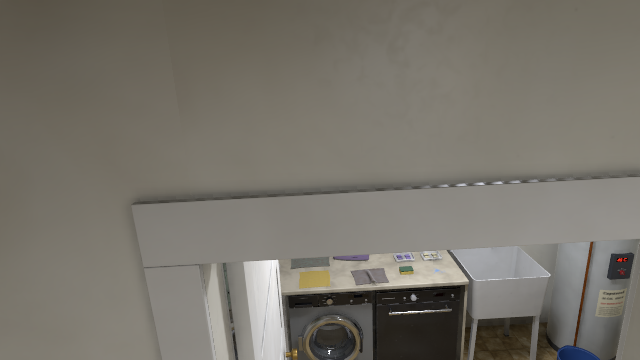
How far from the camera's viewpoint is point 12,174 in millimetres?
654

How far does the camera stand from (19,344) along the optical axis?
2.461 feet

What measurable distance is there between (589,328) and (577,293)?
11.36 inches

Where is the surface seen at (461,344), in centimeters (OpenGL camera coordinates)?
(103.9, -120.7, -284.7)

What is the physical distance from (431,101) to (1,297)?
853mm

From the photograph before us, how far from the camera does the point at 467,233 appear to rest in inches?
27.13

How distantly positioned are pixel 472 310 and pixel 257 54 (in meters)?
2.806

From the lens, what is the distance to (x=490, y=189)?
0.667 metres

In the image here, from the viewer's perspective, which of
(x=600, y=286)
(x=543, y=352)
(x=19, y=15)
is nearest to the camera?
(x=19, y=15)

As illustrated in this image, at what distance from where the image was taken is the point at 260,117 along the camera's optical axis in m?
0.639

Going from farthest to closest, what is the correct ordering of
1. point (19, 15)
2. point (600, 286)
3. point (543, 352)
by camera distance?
point (543, 352), point (600, 286), point (19, 15)

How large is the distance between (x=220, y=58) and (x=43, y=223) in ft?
1.409

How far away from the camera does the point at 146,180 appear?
664 mm

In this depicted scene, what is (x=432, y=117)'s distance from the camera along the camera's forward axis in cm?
64.6

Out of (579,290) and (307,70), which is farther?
(579,290)

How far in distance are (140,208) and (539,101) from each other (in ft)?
2.273

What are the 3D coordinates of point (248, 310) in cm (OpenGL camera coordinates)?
(-16.4, -29.9, -89.0)

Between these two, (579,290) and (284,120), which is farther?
(579,290)

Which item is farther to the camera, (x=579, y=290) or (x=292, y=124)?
(x=579, y=290)

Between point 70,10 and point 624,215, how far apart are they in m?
0.975

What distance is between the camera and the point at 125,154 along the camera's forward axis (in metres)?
0.650

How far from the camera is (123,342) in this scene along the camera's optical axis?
2.478 feet

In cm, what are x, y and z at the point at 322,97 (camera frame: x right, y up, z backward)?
(0.4, 13.4, -63.2)
